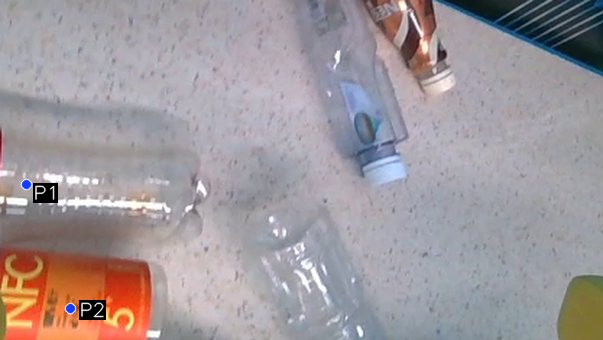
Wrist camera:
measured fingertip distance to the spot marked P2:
21.0 centimeters
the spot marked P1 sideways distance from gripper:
left 12.8 centimeters
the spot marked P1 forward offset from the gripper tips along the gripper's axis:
16.1 centimeters
